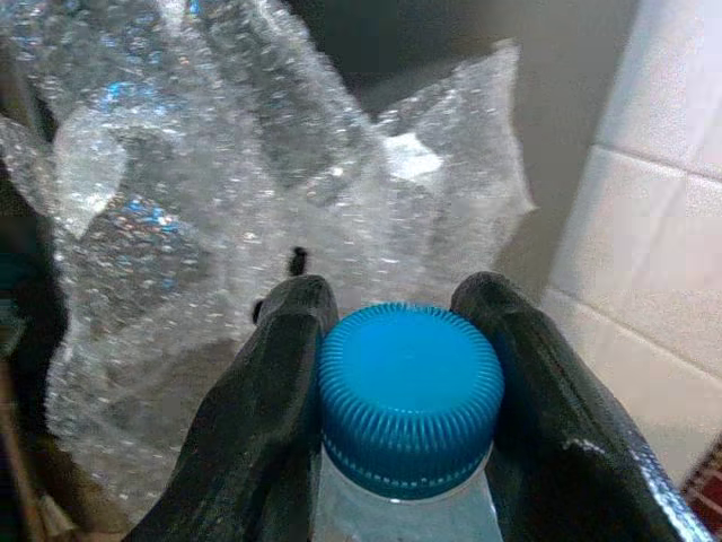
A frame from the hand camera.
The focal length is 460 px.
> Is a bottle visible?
yep
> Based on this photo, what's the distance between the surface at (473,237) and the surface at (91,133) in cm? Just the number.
24.6
